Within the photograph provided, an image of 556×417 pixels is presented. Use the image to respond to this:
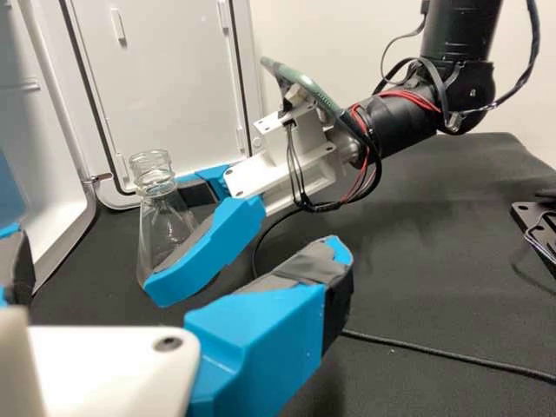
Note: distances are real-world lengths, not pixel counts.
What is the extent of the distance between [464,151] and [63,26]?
588 millimetres

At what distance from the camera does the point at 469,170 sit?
22.24 inches

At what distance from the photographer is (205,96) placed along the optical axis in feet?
1.847

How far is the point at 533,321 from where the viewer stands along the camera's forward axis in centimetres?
30.3

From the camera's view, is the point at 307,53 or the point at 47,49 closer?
the point at 47,49

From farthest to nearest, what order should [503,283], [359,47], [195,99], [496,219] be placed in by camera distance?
[359,47] → [195,99] → [496,219] → [503,283]

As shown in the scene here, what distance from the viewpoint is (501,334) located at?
0.295 metres

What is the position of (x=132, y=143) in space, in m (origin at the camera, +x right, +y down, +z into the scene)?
(-0.197, -0.091, 0.537)

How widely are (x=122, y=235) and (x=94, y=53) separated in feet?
0.740

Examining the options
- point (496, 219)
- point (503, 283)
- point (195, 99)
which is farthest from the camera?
point (195, 99)

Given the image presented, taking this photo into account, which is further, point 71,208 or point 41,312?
point 71,208

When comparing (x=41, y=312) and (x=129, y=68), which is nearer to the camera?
(x=41, y=312)

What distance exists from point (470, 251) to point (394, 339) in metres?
0.150

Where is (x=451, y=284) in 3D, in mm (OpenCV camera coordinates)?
(157, 67, 350)

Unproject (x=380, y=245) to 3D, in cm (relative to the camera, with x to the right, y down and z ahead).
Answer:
(11.2, 3.8, 41.6)

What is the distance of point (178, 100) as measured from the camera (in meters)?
0.548

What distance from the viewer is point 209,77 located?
557 mm

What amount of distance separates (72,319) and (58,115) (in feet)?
0.852

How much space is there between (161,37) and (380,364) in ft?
1.517

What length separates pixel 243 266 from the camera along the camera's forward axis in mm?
407

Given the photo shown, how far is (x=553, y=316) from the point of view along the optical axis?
12.04 inches

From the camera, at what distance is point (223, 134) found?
596 mm

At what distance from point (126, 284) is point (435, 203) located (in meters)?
0.373
